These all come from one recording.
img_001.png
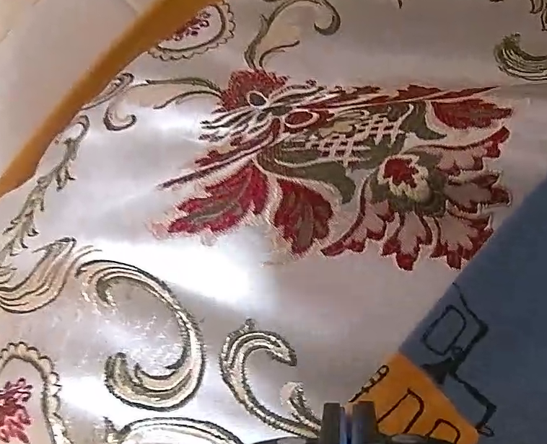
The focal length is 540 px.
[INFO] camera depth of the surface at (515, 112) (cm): 20.1
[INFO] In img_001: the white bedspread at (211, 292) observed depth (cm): 20.7
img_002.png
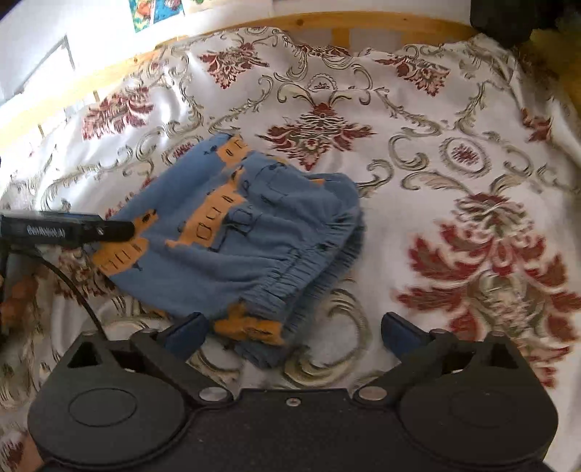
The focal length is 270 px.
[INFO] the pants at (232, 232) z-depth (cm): 18.6
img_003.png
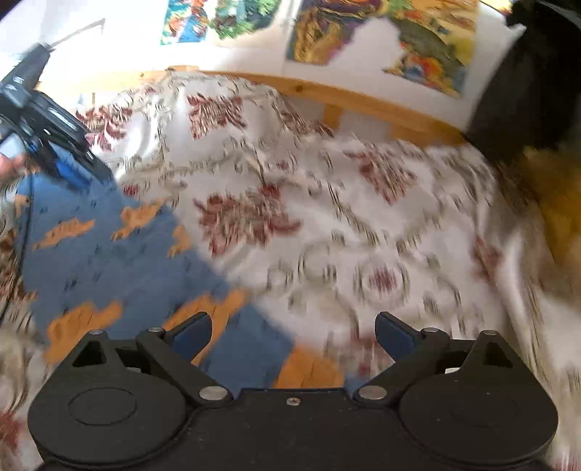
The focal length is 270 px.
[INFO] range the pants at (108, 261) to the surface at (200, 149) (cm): 31.2
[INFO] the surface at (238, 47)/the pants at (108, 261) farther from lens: surface at (238, 47)
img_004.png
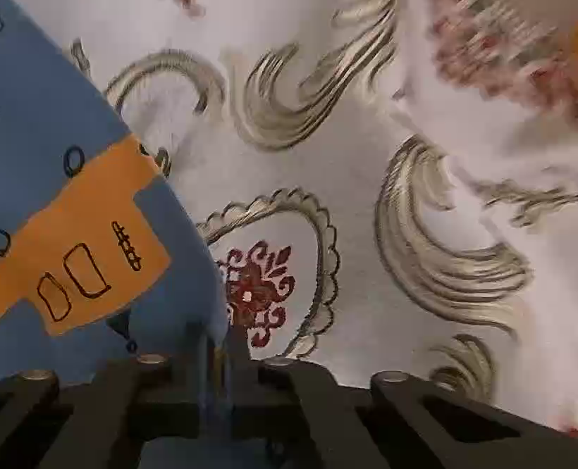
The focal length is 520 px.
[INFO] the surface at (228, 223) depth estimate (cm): 18.6
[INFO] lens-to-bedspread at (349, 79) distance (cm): 18.8
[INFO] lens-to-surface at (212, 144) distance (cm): 19.1
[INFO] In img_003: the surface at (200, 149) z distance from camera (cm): 46.8
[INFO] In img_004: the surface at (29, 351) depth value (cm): 14.5
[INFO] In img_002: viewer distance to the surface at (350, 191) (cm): 20.6
